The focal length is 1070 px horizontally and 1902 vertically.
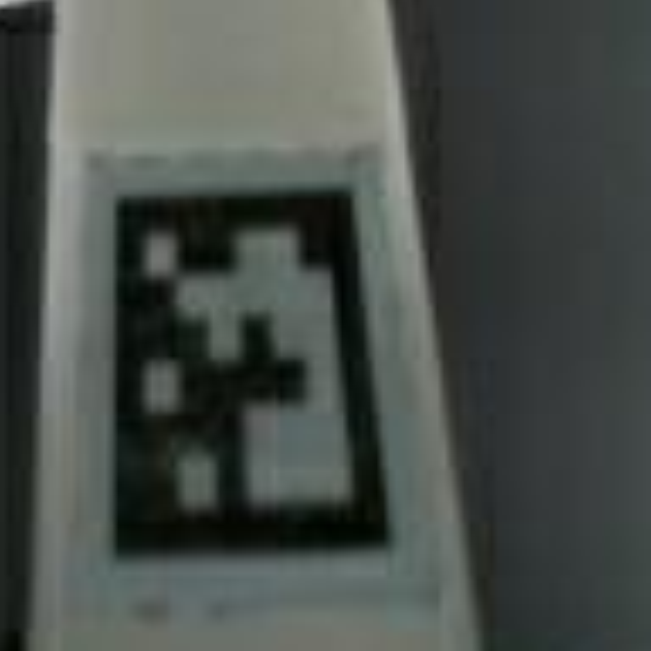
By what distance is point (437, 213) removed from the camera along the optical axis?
0.874 feet

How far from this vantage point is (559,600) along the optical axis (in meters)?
0.329

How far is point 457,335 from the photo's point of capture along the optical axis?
11.15 inches

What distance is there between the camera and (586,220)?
276mm

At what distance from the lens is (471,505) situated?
1.006 feet

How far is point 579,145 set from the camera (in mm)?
266

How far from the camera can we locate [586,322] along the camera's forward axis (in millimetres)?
289

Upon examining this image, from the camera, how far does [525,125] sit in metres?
0.260
